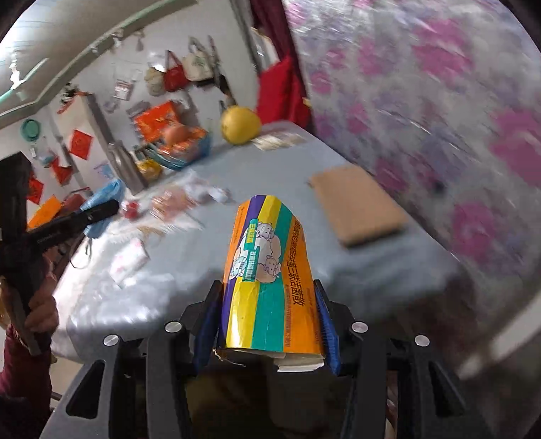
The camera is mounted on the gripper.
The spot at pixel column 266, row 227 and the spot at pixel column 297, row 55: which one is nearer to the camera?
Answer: the spot at pixel column 266, row 227
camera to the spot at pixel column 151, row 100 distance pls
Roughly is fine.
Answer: 81 inches
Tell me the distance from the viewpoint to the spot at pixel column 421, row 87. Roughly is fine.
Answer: 10 inches
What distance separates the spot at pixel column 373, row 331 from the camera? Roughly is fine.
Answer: 3 inches
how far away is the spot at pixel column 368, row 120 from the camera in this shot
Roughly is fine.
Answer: 18 inches
